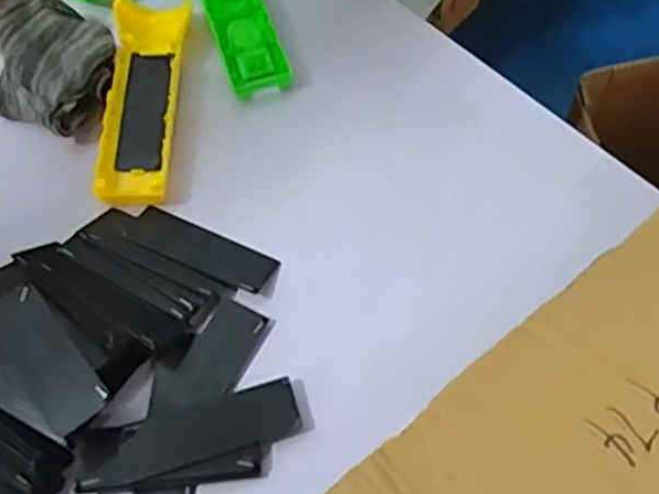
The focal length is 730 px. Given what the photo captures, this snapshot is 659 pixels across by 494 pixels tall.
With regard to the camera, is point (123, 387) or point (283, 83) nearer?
point (123, 387)

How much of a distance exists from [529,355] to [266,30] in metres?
0.302

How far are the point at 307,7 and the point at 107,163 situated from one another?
188mm

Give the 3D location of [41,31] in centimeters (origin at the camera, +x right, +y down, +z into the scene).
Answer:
(-18.8, -14.3, 50.5)

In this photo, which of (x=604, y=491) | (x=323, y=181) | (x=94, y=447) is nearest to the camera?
(x=604, y=491)

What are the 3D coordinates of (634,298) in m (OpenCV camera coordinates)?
(0.161, 0.027, 0.373)

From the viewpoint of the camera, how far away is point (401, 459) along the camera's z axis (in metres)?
0.368

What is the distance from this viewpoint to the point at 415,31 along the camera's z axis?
1.720ft

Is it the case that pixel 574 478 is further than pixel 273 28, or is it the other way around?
pixel 273 28

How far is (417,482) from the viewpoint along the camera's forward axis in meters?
0.354

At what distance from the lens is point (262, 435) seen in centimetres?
40.6

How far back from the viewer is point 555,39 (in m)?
1.459

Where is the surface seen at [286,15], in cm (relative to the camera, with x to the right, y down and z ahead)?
(-3.0, -17.1, 54.4)

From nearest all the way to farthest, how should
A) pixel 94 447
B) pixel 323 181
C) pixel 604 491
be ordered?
pixel 604 491 → pixel 94 447 → pixel 323 181

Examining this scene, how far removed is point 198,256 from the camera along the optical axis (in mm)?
482

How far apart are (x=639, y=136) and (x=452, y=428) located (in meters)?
0.552

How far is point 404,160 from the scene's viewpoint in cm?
49.2

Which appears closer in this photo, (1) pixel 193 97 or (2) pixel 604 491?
(2) pixel 604 491

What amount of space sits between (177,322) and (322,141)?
0.518ft

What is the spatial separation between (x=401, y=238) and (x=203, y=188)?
135 millimetres

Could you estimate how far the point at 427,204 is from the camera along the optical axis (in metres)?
0.480

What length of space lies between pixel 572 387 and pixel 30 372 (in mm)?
282

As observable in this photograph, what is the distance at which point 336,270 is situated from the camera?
1.514ft
